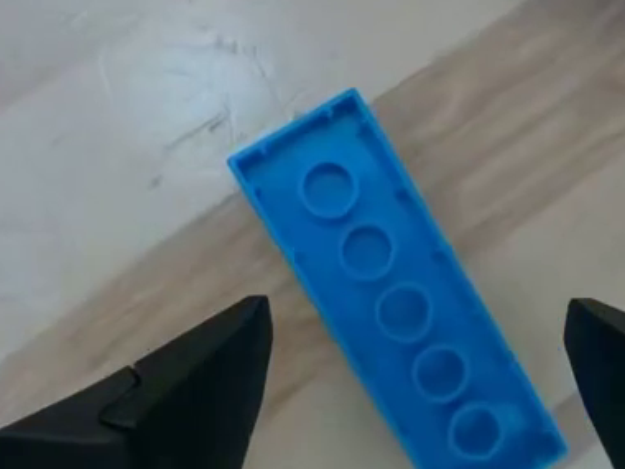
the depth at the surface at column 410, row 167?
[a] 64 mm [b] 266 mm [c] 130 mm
[c]
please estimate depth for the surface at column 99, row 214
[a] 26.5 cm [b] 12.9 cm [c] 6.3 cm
[b]
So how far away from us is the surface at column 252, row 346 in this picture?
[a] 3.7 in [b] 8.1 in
[a]
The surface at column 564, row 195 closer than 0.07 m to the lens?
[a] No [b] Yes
[a]
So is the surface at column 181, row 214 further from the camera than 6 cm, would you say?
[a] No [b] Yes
[b]
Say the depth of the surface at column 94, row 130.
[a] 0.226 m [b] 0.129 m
[b]
